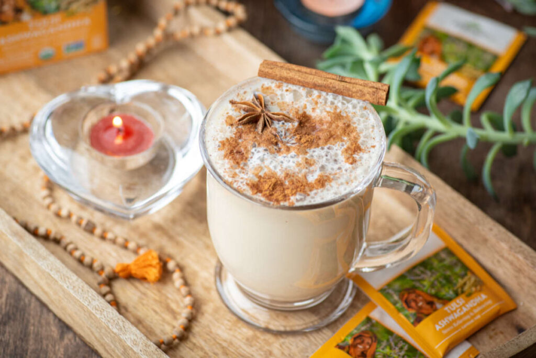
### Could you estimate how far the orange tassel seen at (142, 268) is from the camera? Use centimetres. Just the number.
51.0

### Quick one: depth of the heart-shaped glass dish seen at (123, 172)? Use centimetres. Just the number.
55.6

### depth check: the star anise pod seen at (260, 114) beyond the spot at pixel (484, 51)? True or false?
False.

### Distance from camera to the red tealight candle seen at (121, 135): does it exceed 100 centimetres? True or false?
False.

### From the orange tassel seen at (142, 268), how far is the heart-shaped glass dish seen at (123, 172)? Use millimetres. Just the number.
75

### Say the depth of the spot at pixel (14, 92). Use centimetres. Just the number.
60.3

